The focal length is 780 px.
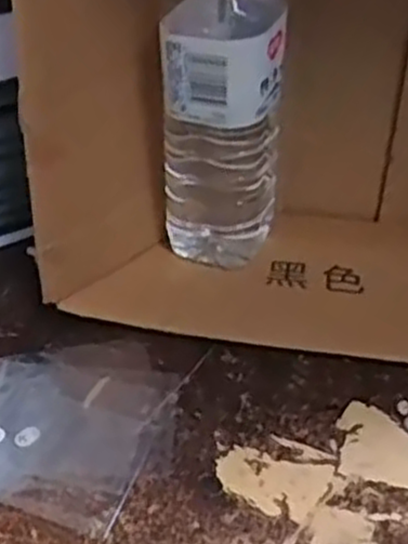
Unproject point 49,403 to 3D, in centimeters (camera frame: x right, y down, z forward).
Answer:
(-8.3, 7.1, 41.2)

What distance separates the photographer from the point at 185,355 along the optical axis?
44.5cm

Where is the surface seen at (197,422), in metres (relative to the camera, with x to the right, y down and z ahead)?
(-0.004, 0.079, 0.409)

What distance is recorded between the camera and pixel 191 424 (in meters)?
0.408

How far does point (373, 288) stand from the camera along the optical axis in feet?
1.570

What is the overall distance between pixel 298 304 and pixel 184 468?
13.2 cm

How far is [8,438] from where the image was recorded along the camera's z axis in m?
0.394

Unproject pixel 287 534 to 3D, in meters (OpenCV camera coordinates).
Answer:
(0.038, 0.120, 0.360)

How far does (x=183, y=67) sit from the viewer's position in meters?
0.411

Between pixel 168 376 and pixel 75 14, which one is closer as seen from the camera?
pixel 75 14

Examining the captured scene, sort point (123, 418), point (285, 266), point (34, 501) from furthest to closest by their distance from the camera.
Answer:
point (285, 266) > point (123, 418) > point (34, 501)

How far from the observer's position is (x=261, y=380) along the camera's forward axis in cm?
43.2

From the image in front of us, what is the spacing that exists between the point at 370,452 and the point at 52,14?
0.873 ft

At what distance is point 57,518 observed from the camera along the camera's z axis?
14.24 inches

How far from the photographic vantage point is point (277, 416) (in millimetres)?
413

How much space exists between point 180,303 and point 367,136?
0.160 m

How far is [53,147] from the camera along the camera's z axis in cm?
40.1

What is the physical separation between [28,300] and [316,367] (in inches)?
7.05

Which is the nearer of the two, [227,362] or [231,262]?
[227,362]

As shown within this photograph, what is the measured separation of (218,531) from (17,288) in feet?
0.687

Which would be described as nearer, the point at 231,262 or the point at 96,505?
the point at 96,505

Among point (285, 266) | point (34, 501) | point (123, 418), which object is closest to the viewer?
point (34, 501)

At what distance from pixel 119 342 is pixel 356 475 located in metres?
0.151
